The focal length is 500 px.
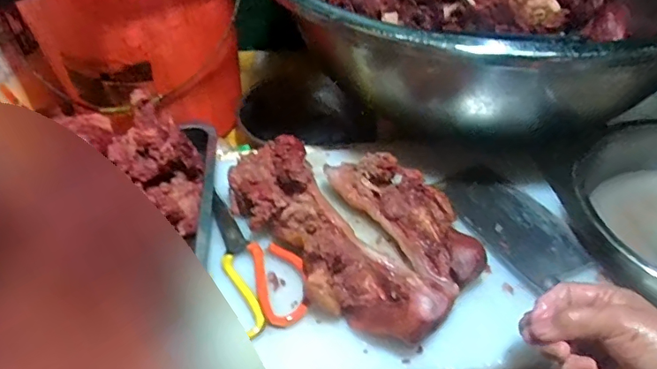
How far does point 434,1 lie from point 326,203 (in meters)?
0.467

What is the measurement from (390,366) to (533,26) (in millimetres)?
630

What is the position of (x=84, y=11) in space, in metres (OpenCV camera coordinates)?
(-0.320, -0.226, 0.649)

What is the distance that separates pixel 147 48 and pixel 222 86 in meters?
0.173

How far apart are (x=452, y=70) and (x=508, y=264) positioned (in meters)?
0.214

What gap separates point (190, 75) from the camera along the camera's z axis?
0.784 metres

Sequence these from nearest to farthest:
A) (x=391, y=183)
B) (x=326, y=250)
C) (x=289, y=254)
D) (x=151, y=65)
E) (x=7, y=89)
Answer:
(x=326, y=250), (x=289, y=254), (x=391, y=183), (x=151, y=65), (x=7, y=89)

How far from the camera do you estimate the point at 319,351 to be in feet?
1.530

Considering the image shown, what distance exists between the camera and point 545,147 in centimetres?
71.0

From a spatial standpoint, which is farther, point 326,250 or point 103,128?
point 103,128

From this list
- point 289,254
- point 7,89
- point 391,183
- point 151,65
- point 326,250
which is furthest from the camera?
point 7,89

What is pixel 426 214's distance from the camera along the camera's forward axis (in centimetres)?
54.1

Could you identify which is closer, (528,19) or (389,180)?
(389,180)

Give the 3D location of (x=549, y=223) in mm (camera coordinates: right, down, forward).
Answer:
(256, 45, 573)

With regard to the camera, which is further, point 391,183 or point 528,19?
point 528,19

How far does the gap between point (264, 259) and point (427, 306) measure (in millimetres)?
187

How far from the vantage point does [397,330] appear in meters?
0.440

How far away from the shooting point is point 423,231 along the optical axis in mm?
529

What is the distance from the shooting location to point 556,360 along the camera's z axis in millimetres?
381

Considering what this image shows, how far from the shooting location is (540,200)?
1.979 feet

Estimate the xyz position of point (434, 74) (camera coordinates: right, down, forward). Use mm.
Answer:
(114, -119, 536)

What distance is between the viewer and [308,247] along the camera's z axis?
50.2 centimetres

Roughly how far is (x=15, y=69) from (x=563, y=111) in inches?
33.67
